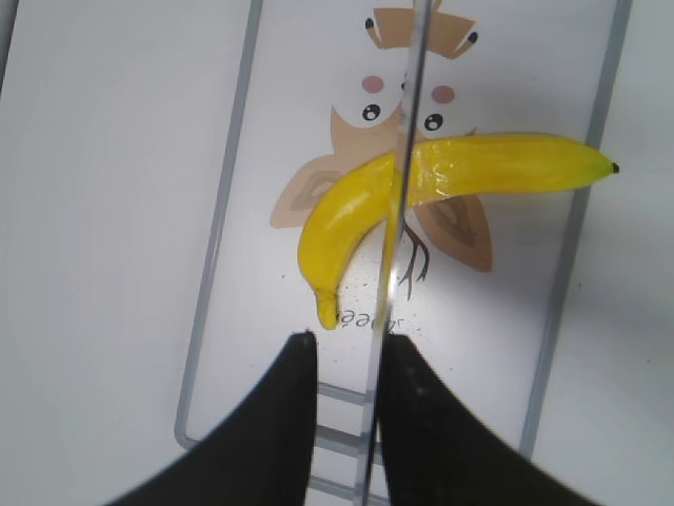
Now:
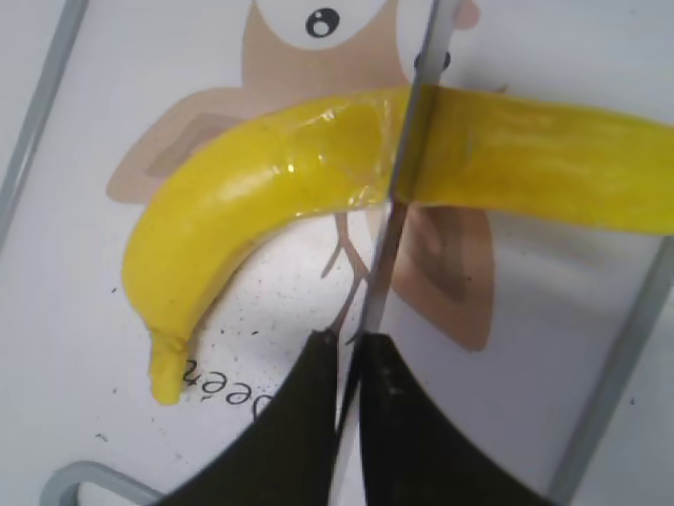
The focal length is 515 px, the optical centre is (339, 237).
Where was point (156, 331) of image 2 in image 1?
[319, 290]
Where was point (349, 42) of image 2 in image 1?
[387, 120]
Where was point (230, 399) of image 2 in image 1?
[358, 323]
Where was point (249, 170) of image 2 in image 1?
[356, 197]
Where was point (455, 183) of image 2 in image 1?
[458, 184]
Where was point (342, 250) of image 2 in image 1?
[405, 230]
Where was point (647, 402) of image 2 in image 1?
[586, 281]
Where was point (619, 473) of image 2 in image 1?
[580, 324]
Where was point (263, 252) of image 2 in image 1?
[362, 240]
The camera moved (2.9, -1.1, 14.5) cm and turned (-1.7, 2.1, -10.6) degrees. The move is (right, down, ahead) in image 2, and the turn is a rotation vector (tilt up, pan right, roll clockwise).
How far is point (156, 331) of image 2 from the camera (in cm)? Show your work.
Same point in image 1: (319, 290)
Lens distortion: small
Corrected for the turn = (319, 290) rotated by (1.7, -2.1, 10.6) degrees = (292, 268)
Parallax in x = 292 - 156 = 136 px
Pixels from centre = 292 - 339 = -47 px
Depth = (focal length * move right - pixels from centre * move ahead) / parallax = (515 * 2.9 - (-47) * 14.5) / 136 = (1493.5 - (-681.5)) / 136 = 2175 / 136 = 16.0 cm
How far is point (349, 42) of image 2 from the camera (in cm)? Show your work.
Same point in image 1: (387, 120)
Lens distortion: small
Corrected for the turn = (387, 120) rotated by (1.7, -2.1, 10.6) degrees = (391, 114)
Parallax in y = 114 - 42 = 72 px
Pixels from centre = 114 - 237 = -123 px
Depth = (focal length * move down - pixels from centre * move ahead) / parallax = (515 * (-1.1) - (-123) * 14.5) / 72 = (-566.5 - (-1783.5)) / 72 = 1217 / 72 = 16.9 cm
